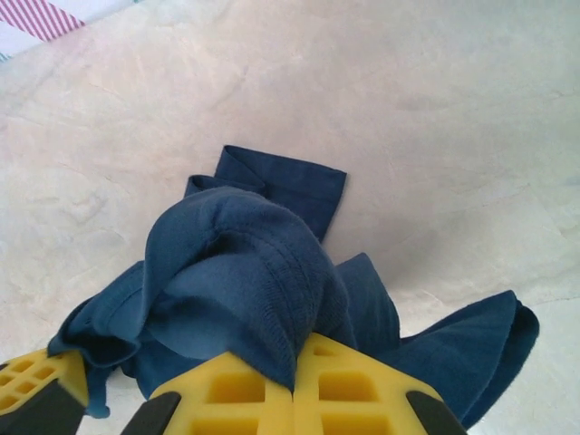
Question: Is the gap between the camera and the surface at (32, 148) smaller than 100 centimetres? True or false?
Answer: true

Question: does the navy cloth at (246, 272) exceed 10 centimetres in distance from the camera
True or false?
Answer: false

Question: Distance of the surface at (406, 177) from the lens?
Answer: That's 28.0 centimetres.

